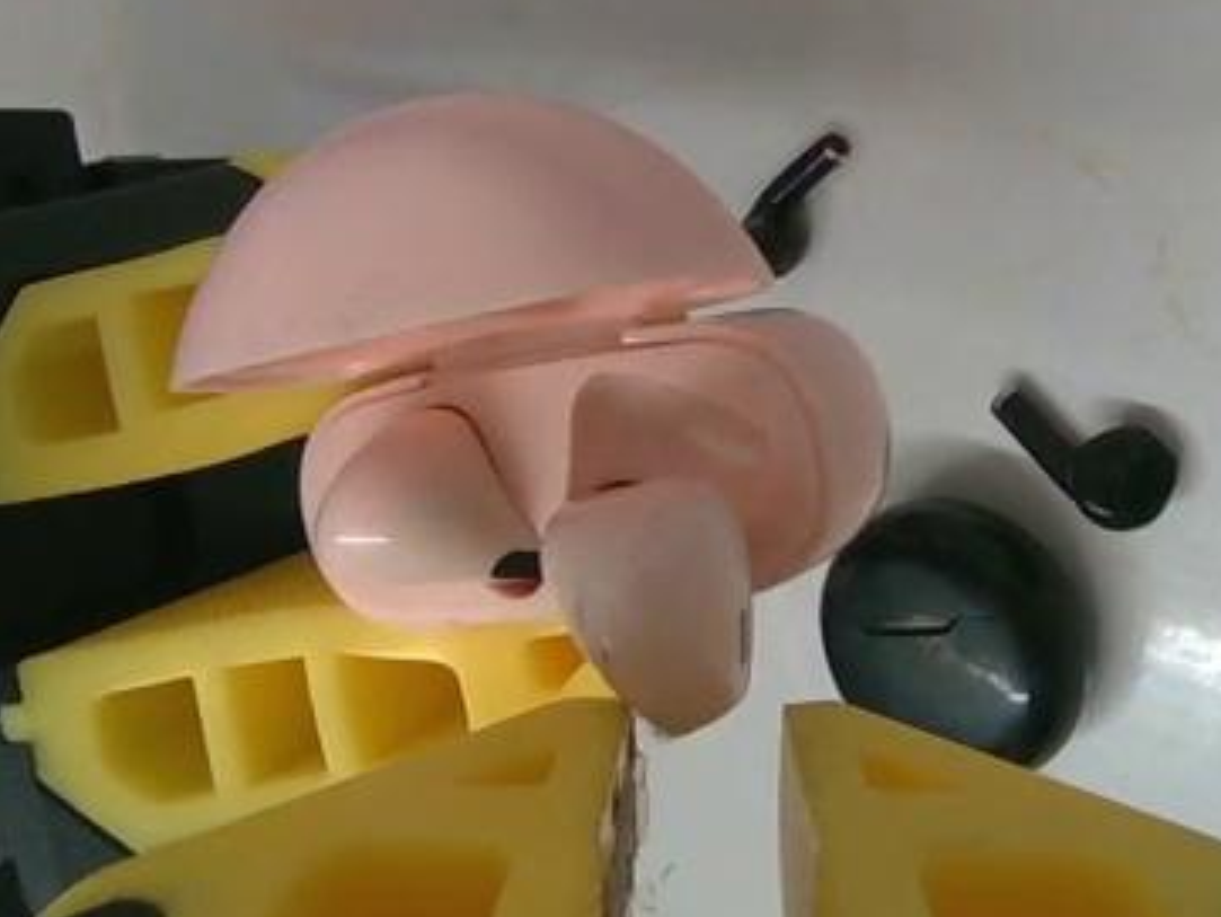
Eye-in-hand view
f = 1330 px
How far should the jaws open to grab the pink lid @ (x=461, y=235)?
18 millimeters
How far does the pink lid @ (x=461, y=235) extend at its longest?
37 millimeters
How far away does the pink lid @ (x=461, y=235) sit from the point where this was shot?
91 millimeters
How much distance lies between the pink lid @ (x=461, y=235) and the thin black earbud @ (x=789, y=184), point to point?
159 millimeters
What's the depth of the thin black earbud @ (x=789, y=184) in this frame?
246 millimeters
